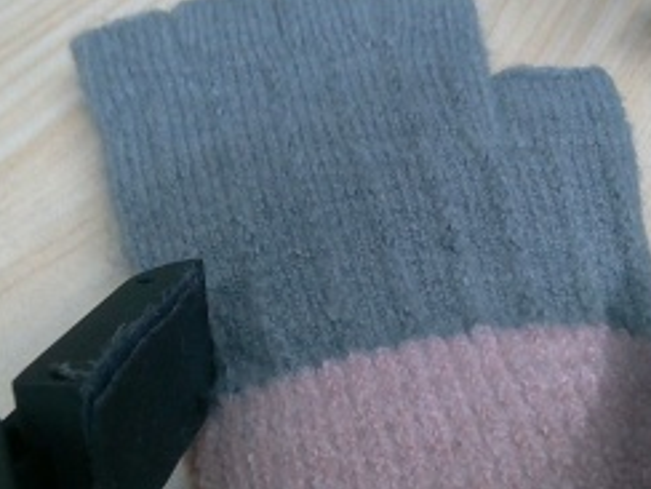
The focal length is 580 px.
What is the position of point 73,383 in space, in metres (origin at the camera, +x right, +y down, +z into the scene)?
(-0.026, 0.014, 0.063)

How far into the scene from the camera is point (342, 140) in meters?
0.125

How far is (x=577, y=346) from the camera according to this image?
9.7 centimetres

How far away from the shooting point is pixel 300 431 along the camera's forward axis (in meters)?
0.093

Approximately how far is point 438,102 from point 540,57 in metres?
0.046

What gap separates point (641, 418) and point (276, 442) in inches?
2.34

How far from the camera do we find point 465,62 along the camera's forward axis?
13.9cm

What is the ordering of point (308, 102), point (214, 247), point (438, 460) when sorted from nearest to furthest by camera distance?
point (438, 460) → point (214, 247) → point (308, 102)

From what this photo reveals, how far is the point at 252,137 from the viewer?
0.408 feet

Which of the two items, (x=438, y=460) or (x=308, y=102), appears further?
(x=308, y=102)

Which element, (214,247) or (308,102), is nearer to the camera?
(214,247)

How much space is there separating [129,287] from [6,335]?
0.052m

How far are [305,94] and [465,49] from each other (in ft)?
0.142

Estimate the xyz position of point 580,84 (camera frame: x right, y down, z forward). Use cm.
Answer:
(6.4, -4.0, 14.0)

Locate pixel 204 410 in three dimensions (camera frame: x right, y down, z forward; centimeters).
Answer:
(-1.9, 2.7, 9.5)

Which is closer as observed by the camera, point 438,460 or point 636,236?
point 438,460

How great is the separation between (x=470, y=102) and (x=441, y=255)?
43mm

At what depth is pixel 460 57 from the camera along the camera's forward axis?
140 mm

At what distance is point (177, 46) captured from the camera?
5.44 inches

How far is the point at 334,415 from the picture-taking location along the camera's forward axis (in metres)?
0.094

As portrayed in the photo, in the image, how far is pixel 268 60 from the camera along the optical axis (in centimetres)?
13.7

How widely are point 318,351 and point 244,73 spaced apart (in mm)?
69

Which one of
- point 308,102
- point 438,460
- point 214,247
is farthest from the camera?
point 308,102
